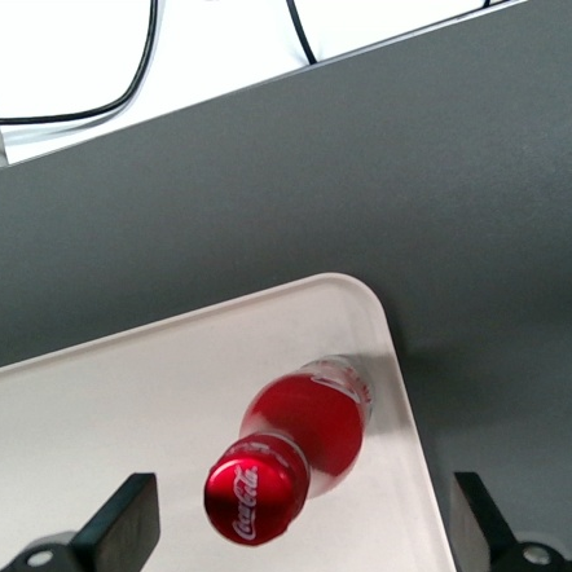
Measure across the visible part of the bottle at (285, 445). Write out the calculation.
True span ~ 4.4 cm
Endpoints: (244, 421), (342, 479)
Apparent span = sqrt((342 - 244)**2 + (479 - 421)**2) = 114 px
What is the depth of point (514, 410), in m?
0.303
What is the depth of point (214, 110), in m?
0.324
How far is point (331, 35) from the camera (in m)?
0.325
